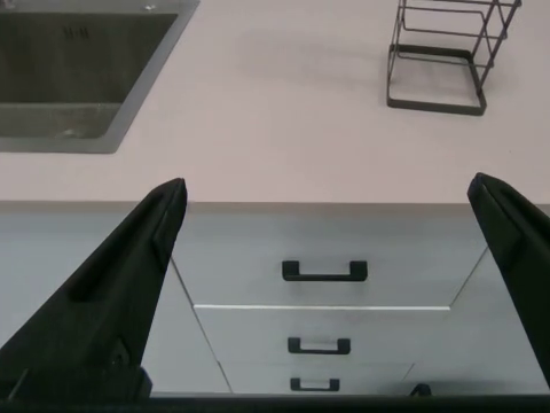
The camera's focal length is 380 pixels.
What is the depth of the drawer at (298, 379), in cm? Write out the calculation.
True size ≈ 36.7 cm
Edges: (228, 379), (401, 380)
Apparent size = √((401 - 228)² + (380 - 379)²) = 173 px
Distance from the camera = focal length · true size / apparent size = 380 · 36.7 / 173 = 80.6 cm
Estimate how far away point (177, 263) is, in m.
0.454
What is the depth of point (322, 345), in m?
0.644
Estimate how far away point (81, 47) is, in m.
0.691
